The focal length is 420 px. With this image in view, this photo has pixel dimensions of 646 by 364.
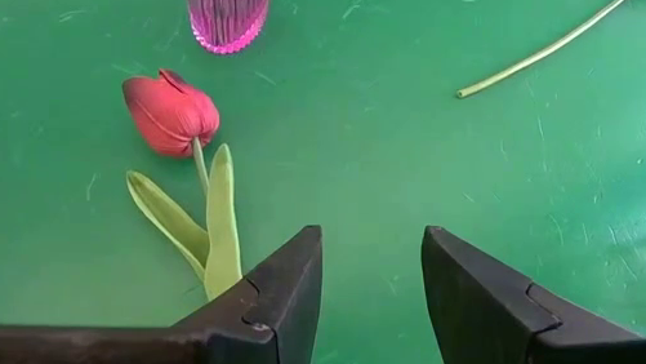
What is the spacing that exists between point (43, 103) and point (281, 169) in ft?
0.443

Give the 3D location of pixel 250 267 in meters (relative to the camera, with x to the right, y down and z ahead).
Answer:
(-0.013, 0.016, 0.077)

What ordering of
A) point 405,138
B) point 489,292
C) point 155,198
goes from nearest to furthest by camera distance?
point 489,292 → point 155,198 → point 405,138

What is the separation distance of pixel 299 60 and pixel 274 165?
7.3 centimetres

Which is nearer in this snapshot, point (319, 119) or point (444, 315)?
point (444, 315)

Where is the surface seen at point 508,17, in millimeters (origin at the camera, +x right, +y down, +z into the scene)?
(138, -123, 307)

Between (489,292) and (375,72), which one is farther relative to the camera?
(375,72)

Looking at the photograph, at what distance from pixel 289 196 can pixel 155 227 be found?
7.3cm

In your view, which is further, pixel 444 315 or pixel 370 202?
pixel 370 202

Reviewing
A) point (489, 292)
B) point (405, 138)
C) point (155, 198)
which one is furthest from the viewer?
point (405, 138)

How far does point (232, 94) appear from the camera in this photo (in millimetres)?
248

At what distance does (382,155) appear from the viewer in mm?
254

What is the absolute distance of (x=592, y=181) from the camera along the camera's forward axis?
10.92 inches

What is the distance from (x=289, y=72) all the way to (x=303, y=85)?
0.012m

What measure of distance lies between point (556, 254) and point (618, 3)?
0.737 ft

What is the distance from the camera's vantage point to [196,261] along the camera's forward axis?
21.5cm

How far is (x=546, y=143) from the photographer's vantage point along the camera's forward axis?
27.9cm

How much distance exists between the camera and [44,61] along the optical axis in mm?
231

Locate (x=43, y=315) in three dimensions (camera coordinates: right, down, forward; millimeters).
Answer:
(-132, 63, 197)

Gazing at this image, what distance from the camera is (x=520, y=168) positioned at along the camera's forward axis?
270 millimetres

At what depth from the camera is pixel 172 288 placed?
0.211 metres

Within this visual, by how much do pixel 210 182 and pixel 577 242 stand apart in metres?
0.225

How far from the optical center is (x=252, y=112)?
0.808 ft
